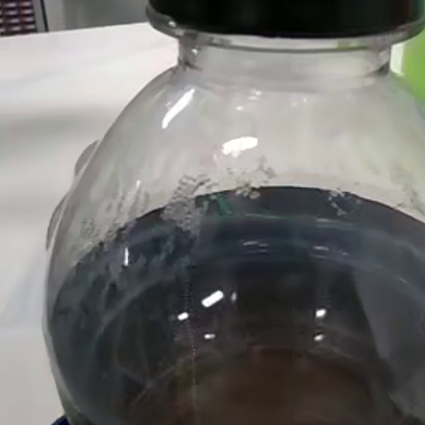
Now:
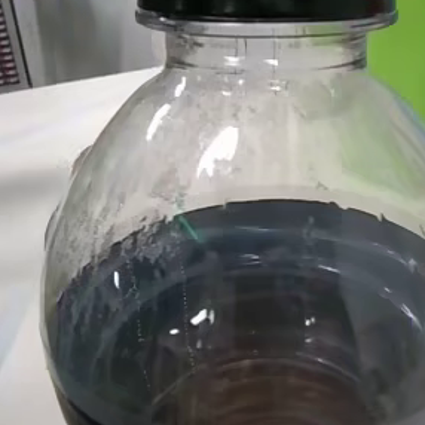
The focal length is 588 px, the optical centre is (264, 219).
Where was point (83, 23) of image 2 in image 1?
out of view
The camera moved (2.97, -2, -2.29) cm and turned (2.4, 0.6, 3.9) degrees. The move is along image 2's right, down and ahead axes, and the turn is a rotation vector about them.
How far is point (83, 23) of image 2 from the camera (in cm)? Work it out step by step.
Match in image 1: out of view, so can't triangulate
Depth by eye ≈ 193.2 cm
